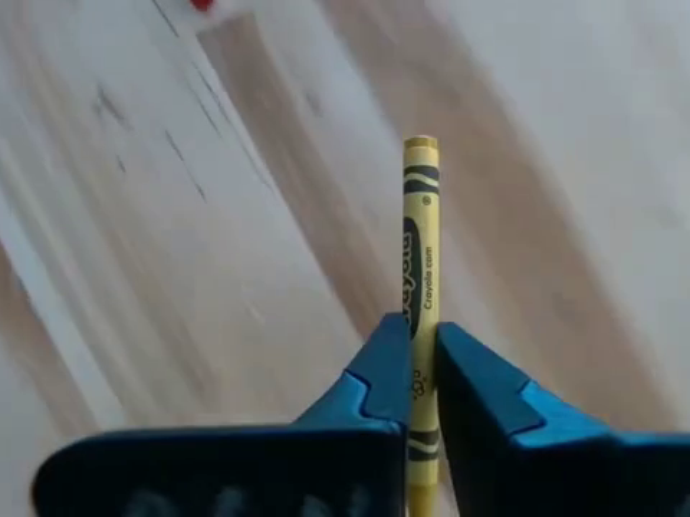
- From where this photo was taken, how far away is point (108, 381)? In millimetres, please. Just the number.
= 159
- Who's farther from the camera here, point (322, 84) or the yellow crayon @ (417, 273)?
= point (322, 84)
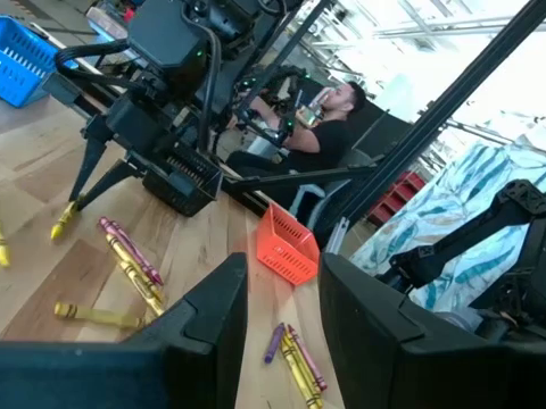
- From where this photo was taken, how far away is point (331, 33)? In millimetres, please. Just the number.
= 4285
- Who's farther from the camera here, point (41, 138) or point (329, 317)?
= point (41, 138)
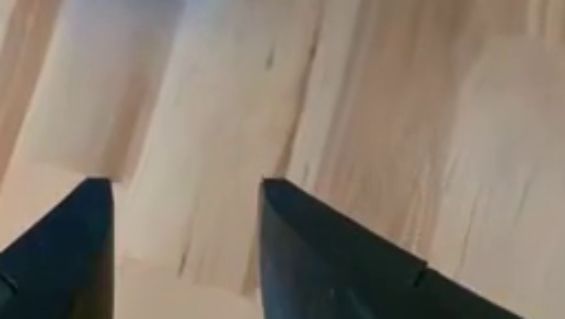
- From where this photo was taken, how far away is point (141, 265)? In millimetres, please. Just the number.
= 221
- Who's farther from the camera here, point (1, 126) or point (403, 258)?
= point (1, 126)
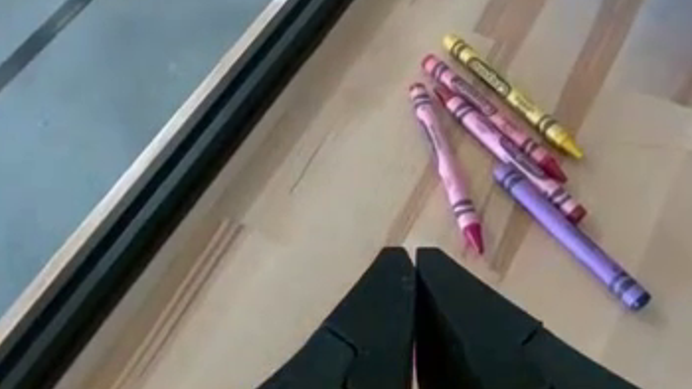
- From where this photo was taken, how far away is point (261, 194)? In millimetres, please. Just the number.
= 297
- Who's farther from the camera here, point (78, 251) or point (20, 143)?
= point (20, 143)
